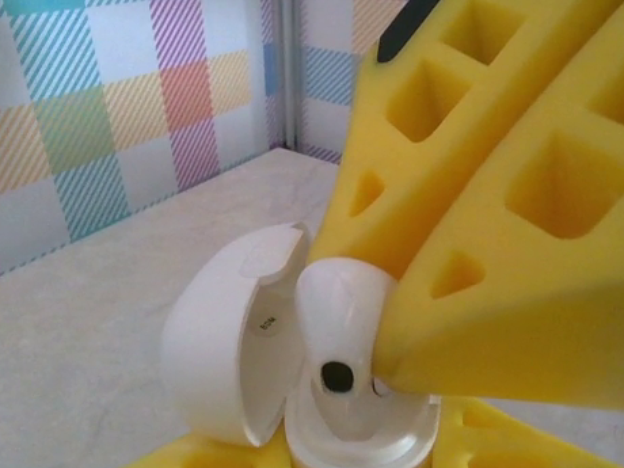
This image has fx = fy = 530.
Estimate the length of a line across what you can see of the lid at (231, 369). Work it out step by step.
Actual span ~ 2.7 cm
Endpoints: (228, 443), (238, 239)
Span in pixels = sqrt((238 - 228)**2 + (443 - 239)**2) = 204 px
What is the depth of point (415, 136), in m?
0.075
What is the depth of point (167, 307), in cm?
54.2
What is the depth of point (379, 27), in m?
0.821
